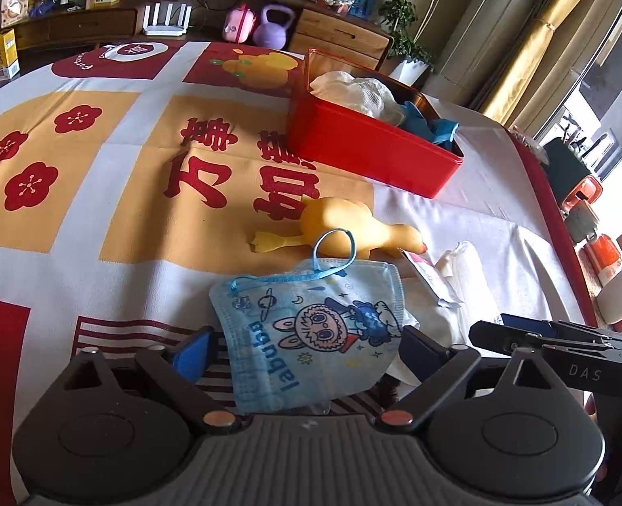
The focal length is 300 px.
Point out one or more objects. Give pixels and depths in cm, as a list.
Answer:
- worktop [110,238]: 16.4 cm
- blue cartoon face mask [312,331]: 14.0 cm
- box [368,157]: 27.7 cm
- duck [344,226]: 19.3 cm

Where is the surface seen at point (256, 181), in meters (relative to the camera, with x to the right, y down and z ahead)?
(-0.043, -0.057, 0.236)

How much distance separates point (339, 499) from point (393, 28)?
6.349 ft

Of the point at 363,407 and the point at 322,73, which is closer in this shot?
the point at 363,407

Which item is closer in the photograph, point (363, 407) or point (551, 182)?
point (363, 407)

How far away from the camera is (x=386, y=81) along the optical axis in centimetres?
37.4

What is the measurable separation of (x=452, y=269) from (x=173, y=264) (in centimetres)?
20.7

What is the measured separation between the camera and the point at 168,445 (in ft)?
0.15

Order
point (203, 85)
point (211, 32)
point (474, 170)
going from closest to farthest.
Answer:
point (203, 85) → point (474, 170) → point (211, 32)

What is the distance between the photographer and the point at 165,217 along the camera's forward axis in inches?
7.20

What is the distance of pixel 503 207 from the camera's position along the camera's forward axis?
40.3 centimetres

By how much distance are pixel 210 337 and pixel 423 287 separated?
0.432 feet

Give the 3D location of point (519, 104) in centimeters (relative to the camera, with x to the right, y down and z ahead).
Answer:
(123.5, -88.0, 131.2)

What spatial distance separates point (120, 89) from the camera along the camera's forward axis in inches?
10.21

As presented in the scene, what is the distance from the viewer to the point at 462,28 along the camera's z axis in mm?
1251

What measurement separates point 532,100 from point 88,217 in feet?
6.57

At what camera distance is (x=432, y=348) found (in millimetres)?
107

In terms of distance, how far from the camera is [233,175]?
9.10 inches
